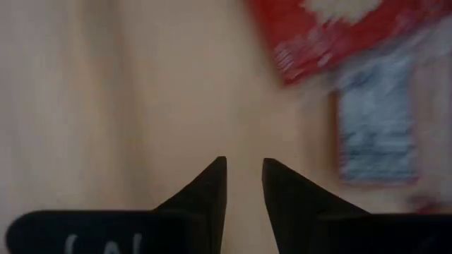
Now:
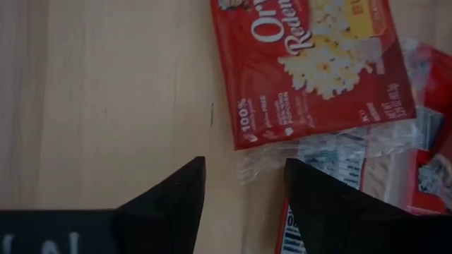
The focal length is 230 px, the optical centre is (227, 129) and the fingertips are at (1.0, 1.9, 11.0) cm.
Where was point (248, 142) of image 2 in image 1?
[289, 80]
